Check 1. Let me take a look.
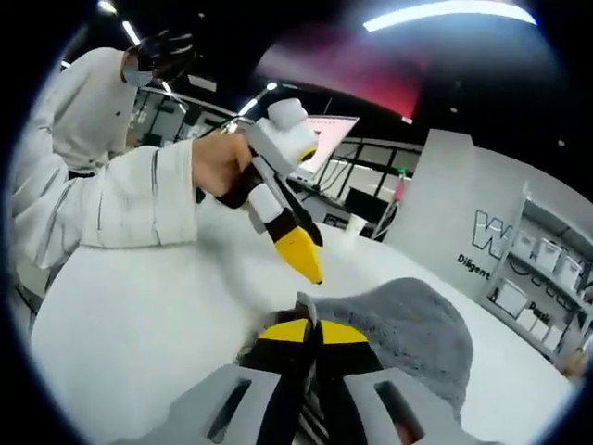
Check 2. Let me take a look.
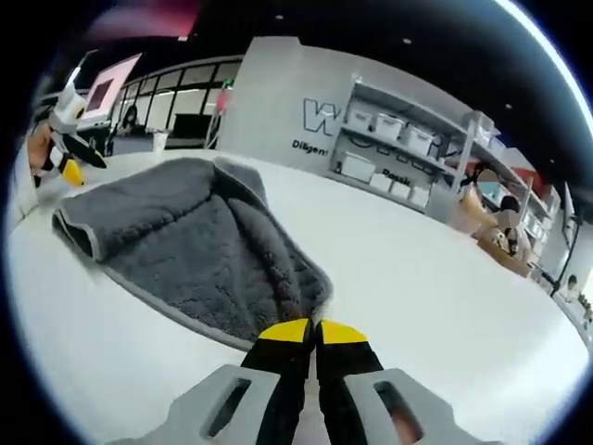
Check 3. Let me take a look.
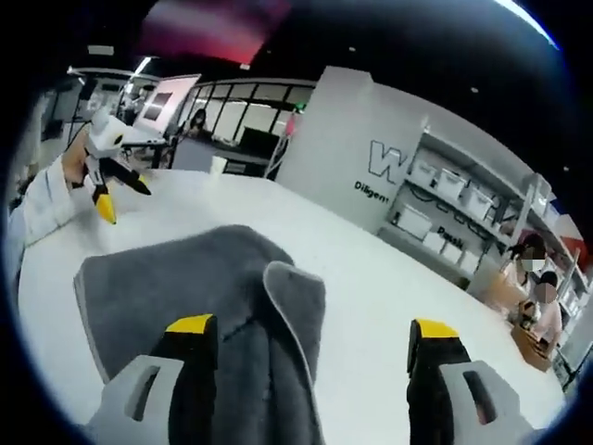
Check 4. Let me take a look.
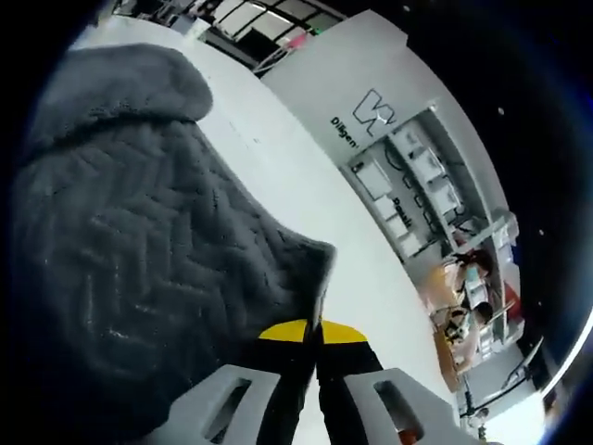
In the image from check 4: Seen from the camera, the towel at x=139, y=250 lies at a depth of 0.071 meters.
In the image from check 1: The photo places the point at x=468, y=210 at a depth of 1.952 meters.
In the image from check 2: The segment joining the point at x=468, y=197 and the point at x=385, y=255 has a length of 1.193 meters.
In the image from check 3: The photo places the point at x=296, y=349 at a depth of 0.177 meters.
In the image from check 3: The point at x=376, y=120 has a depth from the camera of 2.315 meters.
